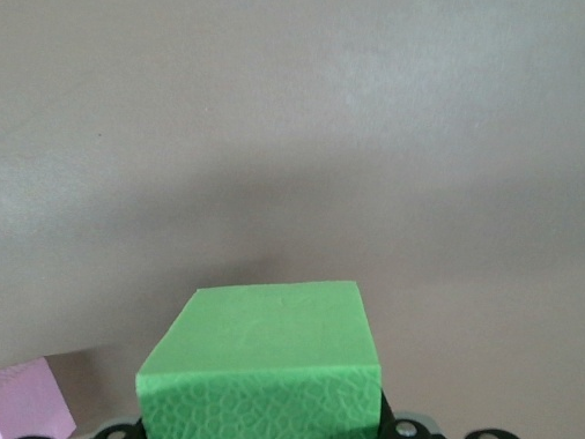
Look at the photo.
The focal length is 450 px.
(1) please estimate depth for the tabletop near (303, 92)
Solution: 28.5 cm
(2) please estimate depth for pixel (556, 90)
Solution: 27.3 cm
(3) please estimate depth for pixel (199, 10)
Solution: 28.0 cm
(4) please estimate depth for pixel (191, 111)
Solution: 29.2 cm
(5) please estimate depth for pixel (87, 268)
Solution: 31.9 cm
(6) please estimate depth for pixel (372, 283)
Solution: 30.5 cm
